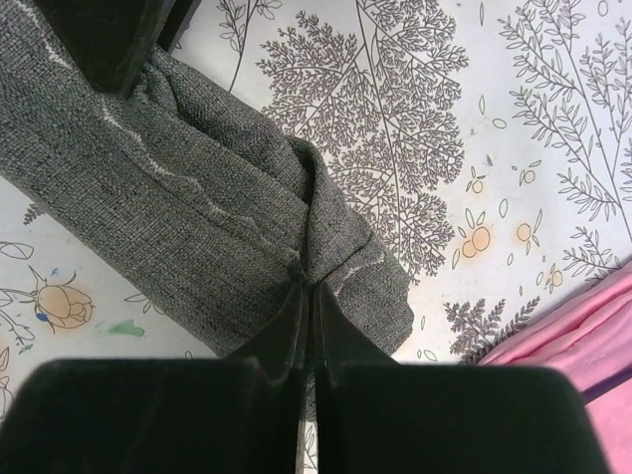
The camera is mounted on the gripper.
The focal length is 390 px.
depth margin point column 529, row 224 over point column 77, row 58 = 76 millimetres
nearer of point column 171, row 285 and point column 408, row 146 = Point column 171, row 285
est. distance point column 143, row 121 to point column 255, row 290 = 66 millimetres
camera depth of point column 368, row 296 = 150 millimetres
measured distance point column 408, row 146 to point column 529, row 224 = 75 millimetres
